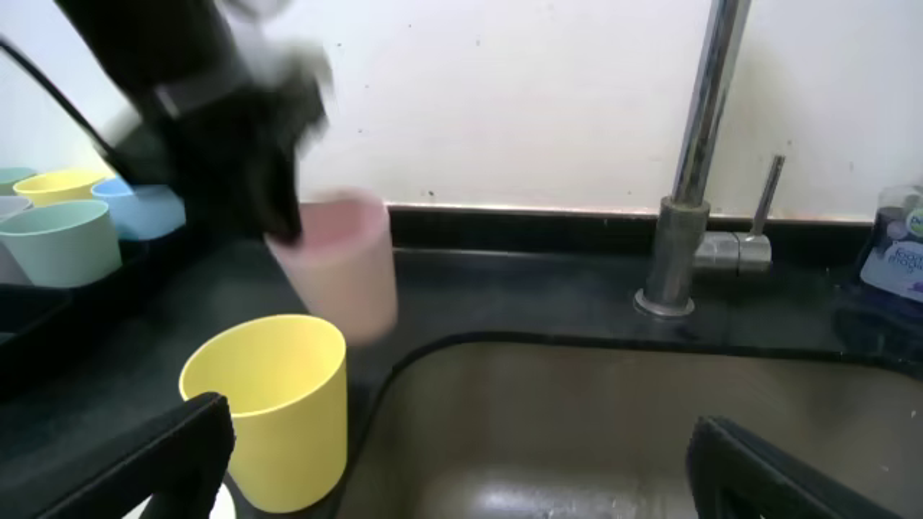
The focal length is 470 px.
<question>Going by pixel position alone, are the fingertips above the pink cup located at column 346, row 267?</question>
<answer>no</answer>
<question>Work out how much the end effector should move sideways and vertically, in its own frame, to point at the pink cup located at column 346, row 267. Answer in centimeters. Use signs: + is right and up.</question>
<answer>[-7.6, -6.8]</answer>
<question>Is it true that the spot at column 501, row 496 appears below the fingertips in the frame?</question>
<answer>yes</answer>
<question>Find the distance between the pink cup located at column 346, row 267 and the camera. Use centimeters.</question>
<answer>30.1</answer>
